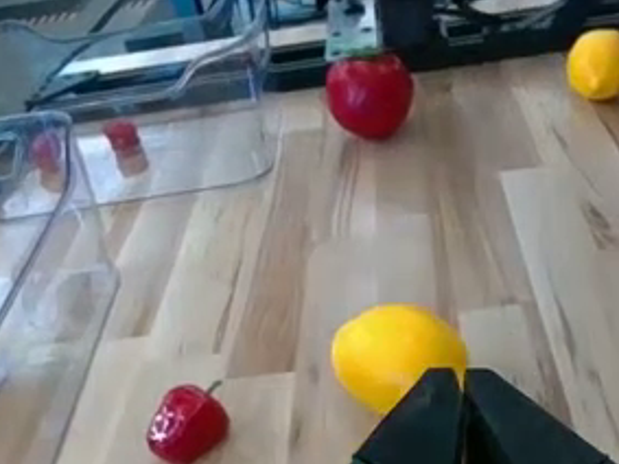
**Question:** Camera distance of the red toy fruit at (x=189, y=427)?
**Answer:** 319 millimeters.

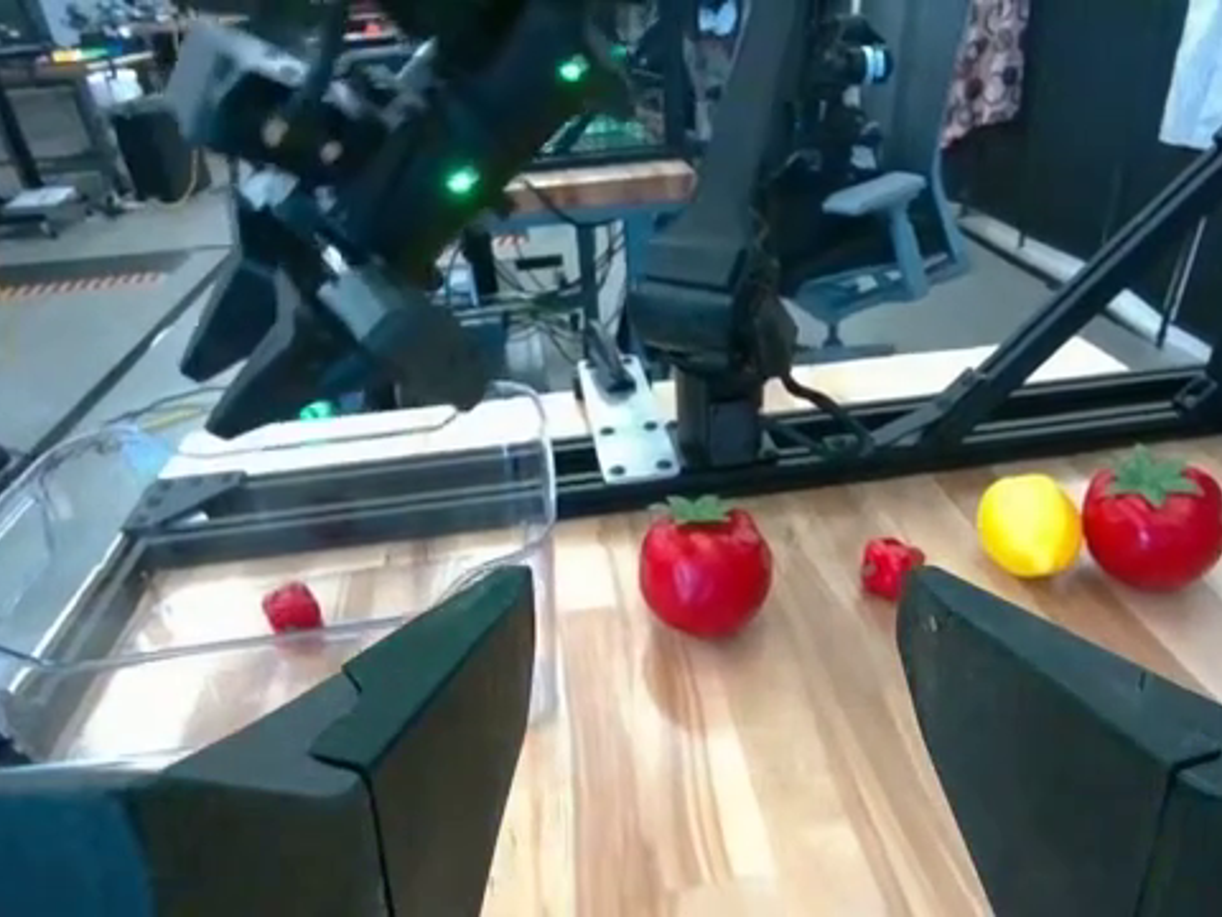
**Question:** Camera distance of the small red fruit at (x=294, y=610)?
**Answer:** 431 millimeters.

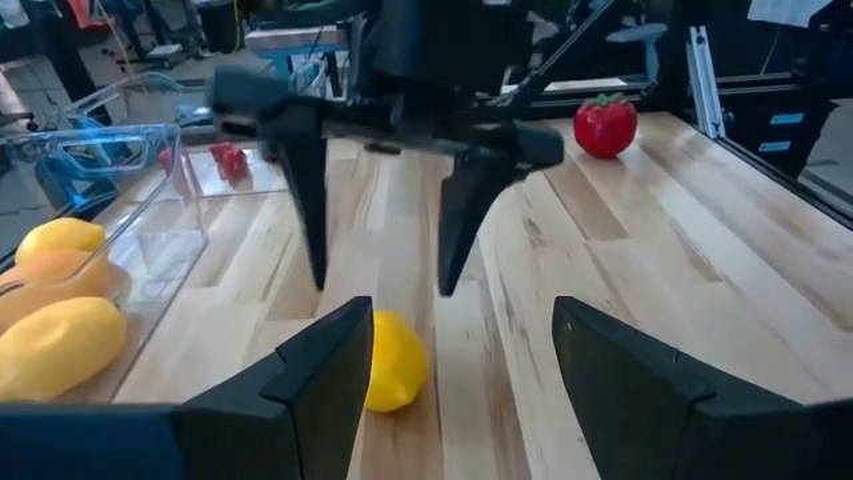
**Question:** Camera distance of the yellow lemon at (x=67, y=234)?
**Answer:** 334 millimeters.

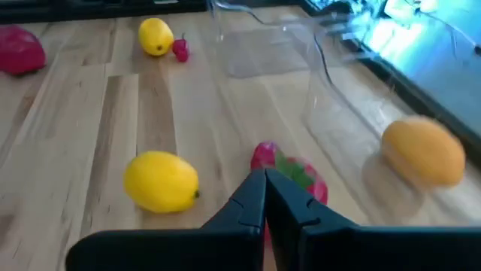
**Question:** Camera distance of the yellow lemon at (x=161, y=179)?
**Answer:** 202 millimeters.

